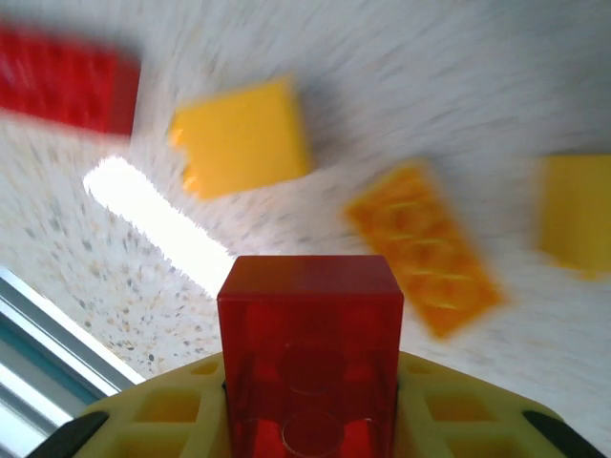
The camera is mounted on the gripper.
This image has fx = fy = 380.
Measured from the camera, the spot at pixel 70,230 is 162 mm away.
The depth at the spot at pixel 301,103 is 146 mm.
From where the picture was taken, the spot at pixel 363,92 is about 144 mm away.
In the real scene, the spot at pixel 301,103 and the spot at pixel 70,230 are separated by 114 mm, point to point.
The range from the camera to the spot at pixel 144,108 is 150 mm.
As far as I can tell, the spot at pixel 21,266 is 167 mm from the camera.
From the viewpoint of this photo, the spot at pixel 157,265 is 163 mm away.
